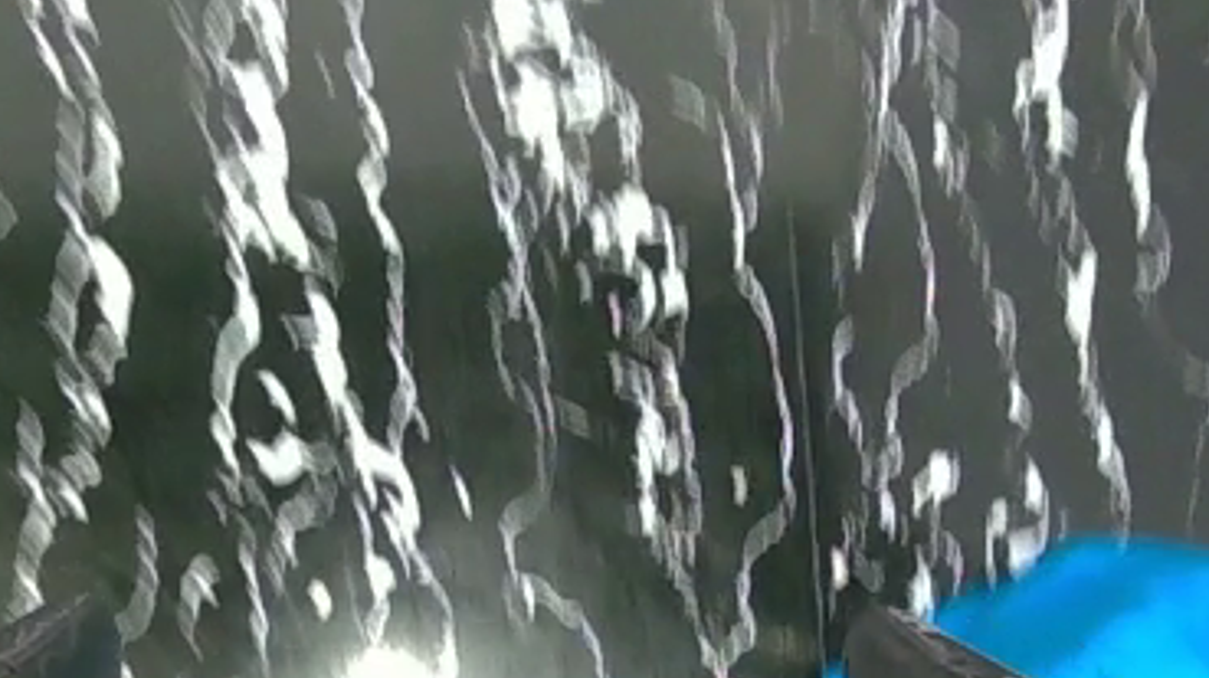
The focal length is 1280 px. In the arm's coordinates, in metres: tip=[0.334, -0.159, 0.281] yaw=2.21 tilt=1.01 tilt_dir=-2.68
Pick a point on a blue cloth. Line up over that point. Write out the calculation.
Blue cloth: pixel (1190, 646)
Where the gripper would land: (257, 630)
Error right in the picture ≈ 0.312 m
Error up in the picture ≈ -0.001 m
Picture right, in the arm's axes = (cos(yaw), sin(yaw)) = (cos(2.21), sin(2.21)) = (-0.597, 0.803)
Picture up, in the arm's axes = (-sin(yaw), cos(yaw)) = (-0.803, -0.597)
Move = error right · picture right + error up · picture up = 0.312 · (-0.597, 0.803) + (-0.001) · (-0.803, -0.597) = (-0.185, 0.251) m
New position = tip + move = (0.334, -0.159) + (-0.185, 0.251) = (0.149, 0.092) m
Distance to move = √((-0.185)² + 0.251²) = 0.312 m
Already lined up (within 0.02 m)? 0.312 ≥ 0.02, so no
